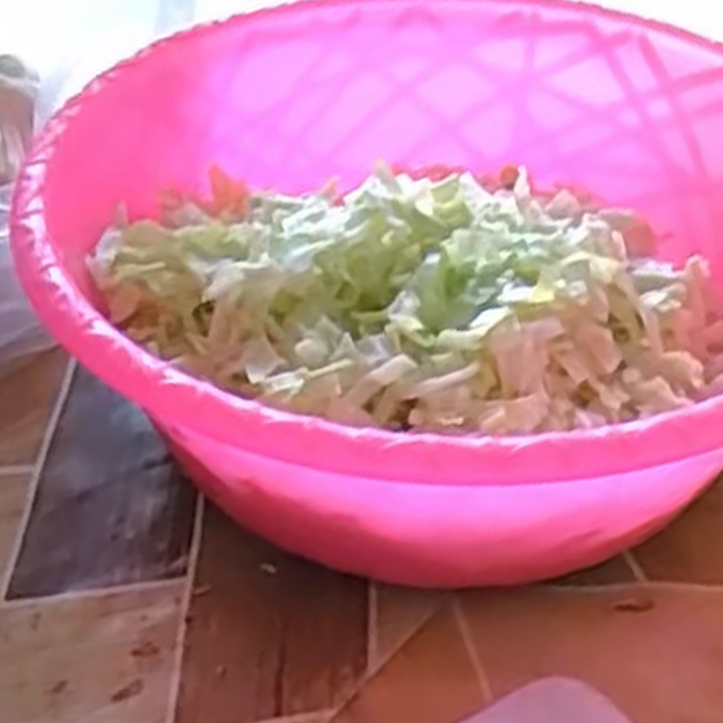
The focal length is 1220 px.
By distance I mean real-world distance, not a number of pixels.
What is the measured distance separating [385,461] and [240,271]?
4.13 inches

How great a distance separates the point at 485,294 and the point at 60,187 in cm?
12.8

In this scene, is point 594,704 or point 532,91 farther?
point 532,91

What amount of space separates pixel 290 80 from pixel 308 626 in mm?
200

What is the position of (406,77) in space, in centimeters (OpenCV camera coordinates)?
(1.6, -10.3, 44.9)

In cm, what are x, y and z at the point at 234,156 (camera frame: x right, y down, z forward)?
(-4.5, -7.2, 43.2)

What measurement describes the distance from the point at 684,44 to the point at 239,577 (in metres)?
0.23

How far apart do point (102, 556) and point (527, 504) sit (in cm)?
13.5

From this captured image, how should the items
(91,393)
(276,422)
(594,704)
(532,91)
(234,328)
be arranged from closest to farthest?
1. (276,422)
2. (594,704)
3. (234,328)
4. (91,393)
5. (532,91)

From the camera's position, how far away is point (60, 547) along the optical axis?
355 mm

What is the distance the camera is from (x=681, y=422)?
0.26 meters

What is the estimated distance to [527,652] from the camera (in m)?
0.32

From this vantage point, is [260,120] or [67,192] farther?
[260,120]

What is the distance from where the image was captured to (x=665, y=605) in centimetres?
33.9

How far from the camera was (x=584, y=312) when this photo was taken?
0.35 metres

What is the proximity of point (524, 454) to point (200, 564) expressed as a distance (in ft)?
0.41

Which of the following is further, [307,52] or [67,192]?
[307,52]

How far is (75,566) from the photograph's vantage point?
349 millimetres

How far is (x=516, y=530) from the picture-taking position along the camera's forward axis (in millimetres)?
298

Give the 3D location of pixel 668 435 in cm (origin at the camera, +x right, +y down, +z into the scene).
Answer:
(6.6, 1.6, 26.1)

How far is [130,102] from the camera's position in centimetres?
39.3

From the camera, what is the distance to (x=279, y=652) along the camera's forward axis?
32.6 cm

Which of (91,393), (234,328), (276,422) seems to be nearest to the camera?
(276,422)
